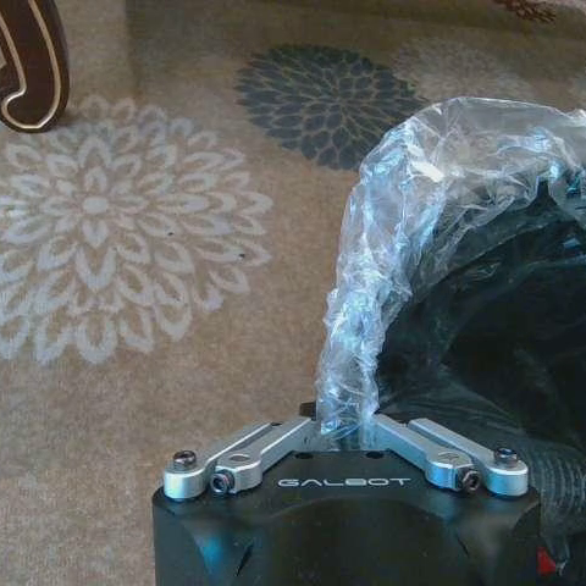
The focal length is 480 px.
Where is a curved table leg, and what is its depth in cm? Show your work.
Position in the image: (31, 88)
Edges: (3, 66), (67, 60)
Size in pixels = √((67 - 3)² + (66 - 60)²) = 64 px
True size ≈ 7.4 cm
Distance from the camera = focal length · true size / size in pixels = 480 · 7.4 / 64 = 55.5 cm
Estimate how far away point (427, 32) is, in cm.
110.5
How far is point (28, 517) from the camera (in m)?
0.404
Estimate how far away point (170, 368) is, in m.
0.509
